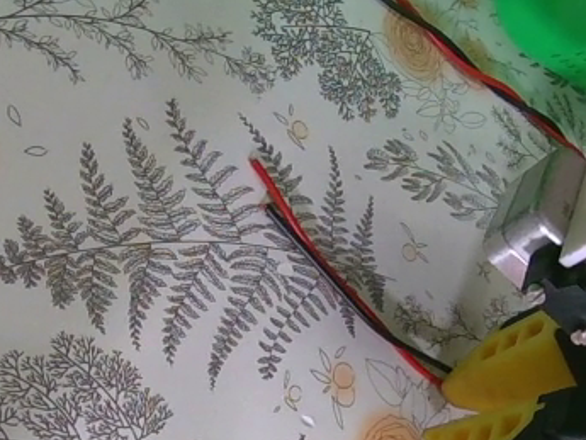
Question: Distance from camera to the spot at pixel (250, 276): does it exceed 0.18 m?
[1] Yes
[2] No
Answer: [1]

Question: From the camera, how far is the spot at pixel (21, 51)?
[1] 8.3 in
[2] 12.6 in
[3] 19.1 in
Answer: [1]

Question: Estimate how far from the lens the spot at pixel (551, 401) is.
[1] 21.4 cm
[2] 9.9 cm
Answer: [1]

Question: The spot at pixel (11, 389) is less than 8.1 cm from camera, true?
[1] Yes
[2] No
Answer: [2]

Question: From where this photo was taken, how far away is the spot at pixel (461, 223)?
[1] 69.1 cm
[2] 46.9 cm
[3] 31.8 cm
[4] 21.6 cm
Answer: [3]

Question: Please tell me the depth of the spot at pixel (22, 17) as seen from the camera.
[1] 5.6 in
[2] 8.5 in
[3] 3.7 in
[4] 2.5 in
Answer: [2]

